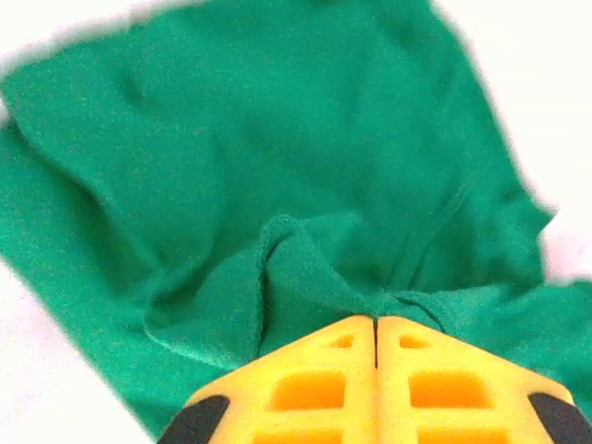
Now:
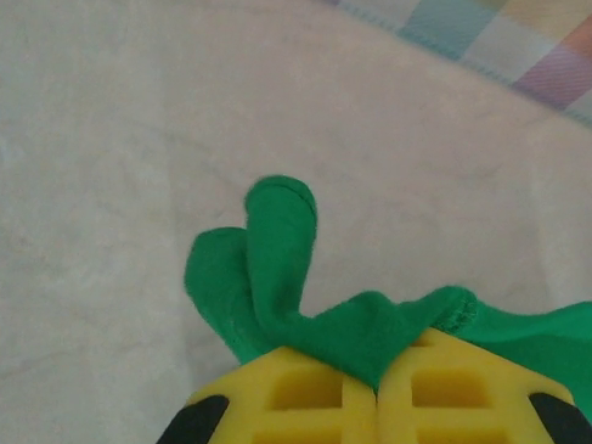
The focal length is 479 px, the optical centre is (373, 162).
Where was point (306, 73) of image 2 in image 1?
out of view
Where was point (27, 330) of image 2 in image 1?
out of view
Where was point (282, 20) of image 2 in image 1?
out of view
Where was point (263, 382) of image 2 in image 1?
on the gripper
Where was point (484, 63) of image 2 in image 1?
out of view
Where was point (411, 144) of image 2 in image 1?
out of view
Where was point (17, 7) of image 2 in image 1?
out of view
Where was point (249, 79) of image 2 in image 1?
out of view
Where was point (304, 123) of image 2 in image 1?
out of view
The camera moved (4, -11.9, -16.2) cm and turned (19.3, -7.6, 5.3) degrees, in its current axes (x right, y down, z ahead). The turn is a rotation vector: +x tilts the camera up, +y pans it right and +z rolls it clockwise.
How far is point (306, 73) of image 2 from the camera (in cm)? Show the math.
Match in image 1: out of view, so can't triangulate
Estimated depth ≈ 52.4 cm
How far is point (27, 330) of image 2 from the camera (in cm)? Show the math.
Match in image 1: out of view, so can't triangulate
Estimated depth ≈ 34.3 cm
